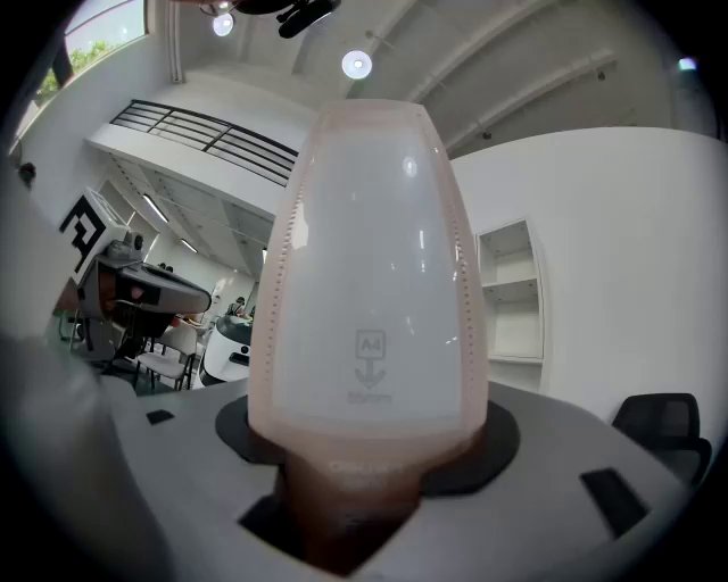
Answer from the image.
**Question:** how about the box @ (371, 284), is it farther than 20 centimetres from the camera
Return a boolean.
**Answer:** False

**Question:** the depth at the spot at (233, 173)? Measure in cm. Digits only.
**Answer:** 158.8

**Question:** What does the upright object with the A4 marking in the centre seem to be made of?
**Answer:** Translucent plastic

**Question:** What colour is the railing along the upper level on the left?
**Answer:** The railing is black.

**Question:** Farther one, the spot at (383, 199) or the spot at (255, 184)?
**Answer:** spot at (255, 184)

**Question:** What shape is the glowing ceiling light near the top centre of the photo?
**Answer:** The light looks round.

**Question:** how about the spot at (330, 158), is it farther than 20 centimetres from the camera
Return a boolean.
**Answer:** False

